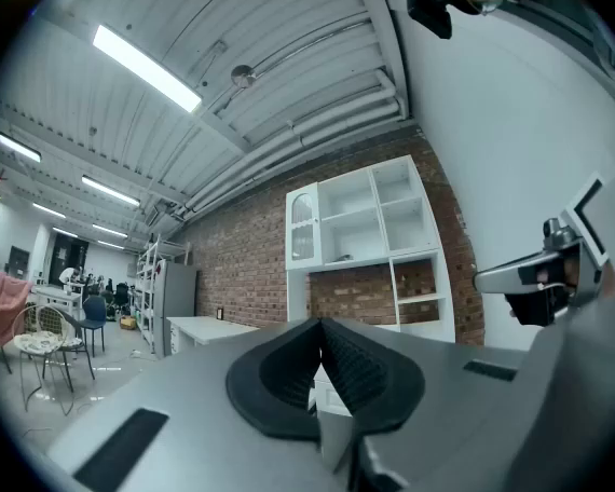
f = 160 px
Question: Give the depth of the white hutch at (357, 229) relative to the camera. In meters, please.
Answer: About 1.250 m from the camera.

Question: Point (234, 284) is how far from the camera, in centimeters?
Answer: I'd estimate 194.7 cm.

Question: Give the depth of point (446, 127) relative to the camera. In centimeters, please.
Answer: 73.1 cm.

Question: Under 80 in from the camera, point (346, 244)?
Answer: yes

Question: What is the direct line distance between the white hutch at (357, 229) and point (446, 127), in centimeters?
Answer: That's roughly 101.1 cm.

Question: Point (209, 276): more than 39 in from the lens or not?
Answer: yes

